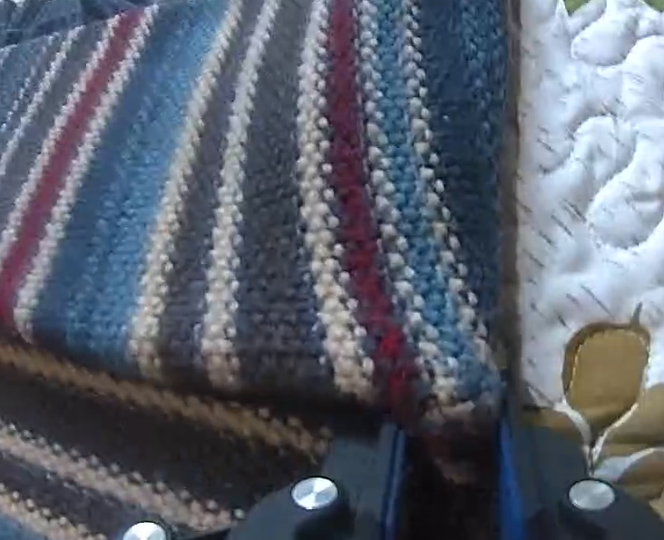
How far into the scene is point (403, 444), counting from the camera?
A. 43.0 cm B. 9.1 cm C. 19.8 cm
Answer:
B.
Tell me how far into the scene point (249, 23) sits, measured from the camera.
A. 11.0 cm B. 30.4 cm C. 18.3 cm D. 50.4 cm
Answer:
C.
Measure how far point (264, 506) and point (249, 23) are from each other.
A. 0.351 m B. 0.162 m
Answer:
B.
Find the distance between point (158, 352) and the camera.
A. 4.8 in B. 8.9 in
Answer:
A.
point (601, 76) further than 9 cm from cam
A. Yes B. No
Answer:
A.
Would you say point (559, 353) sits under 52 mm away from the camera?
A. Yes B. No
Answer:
B.
